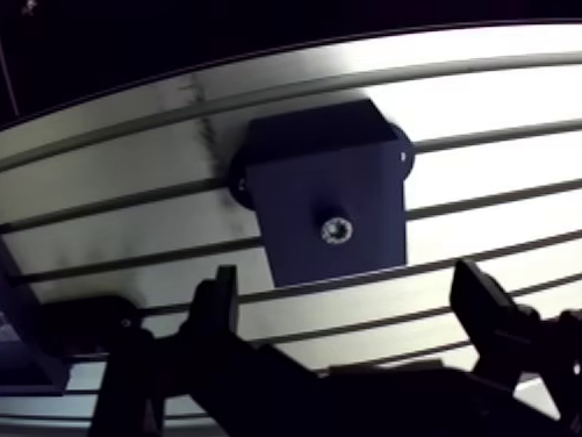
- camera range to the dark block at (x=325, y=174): 21 centimeters
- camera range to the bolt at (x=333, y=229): 22 centimeters
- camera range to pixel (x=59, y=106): 26 centimeters
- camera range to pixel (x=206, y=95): 26 centimeters
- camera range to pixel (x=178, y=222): 30 centimeters
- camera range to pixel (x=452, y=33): 24 centimeters
